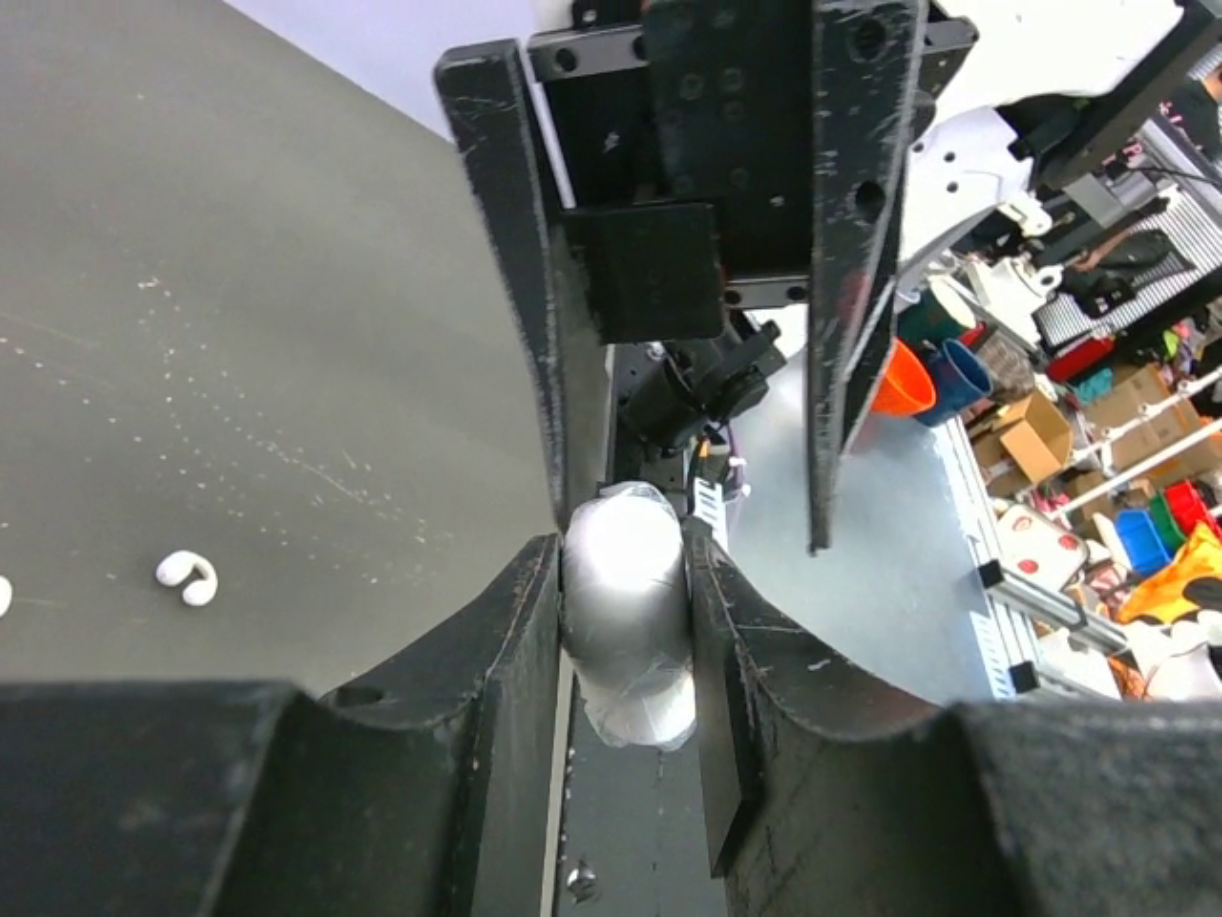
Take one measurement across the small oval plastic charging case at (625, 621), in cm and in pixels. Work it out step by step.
Actual size ≈ 4.9 cm
Endpoints: (614, 485), (636, 744)
Size in pixels = √((636 - 614)² + (744 - 485)²) = 260 px
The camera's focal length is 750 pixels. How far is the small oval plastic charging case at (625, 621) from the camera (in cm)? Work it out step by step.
Distance = focal length · actual size / size in pixels = 750 · 4.9 / 260 = 14.1 cm
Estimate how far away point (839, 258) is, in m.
0.167
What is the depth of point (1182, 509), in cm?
299.5
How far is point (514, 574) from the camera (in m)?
0.125
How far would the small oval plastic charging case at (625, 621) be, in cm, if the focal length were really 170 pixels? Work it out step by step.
Distance = focal length · actual size / size in pixels = 170 · 4.9 / 260 = 3.2 cm
